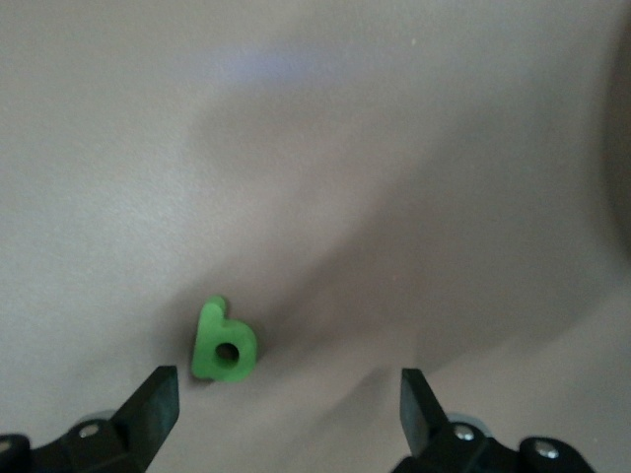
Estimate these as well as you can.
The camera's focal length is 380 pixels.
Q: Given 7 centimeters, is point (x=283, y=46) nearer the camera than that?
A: No
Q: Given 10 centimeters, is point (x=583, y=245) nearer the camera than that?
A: No
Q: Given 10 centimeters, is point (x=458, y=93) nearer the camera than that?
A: No
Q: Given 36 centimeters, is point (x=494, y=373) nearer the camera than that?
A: Yes
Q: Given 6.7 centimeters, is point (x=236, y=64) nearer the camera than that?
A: No
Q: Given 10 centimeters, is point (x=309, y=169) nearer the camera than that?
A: No
